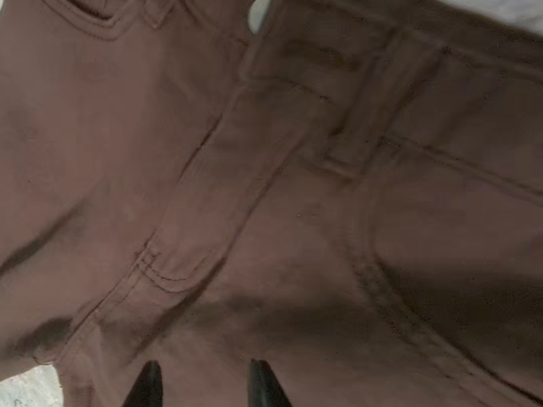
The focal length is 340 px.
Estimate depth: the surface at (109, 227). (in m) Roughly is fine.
about 0.19m
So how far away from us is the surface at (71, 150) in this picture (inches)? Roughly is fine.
about 8in
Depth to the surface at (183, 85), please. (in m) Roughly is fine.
about 0.16m
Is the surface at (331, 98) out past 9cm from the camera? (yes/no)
yes
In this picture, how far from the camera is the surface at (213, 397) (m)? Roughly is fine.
about 0.17m
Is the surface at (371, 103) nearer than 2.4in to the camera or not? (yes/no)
no
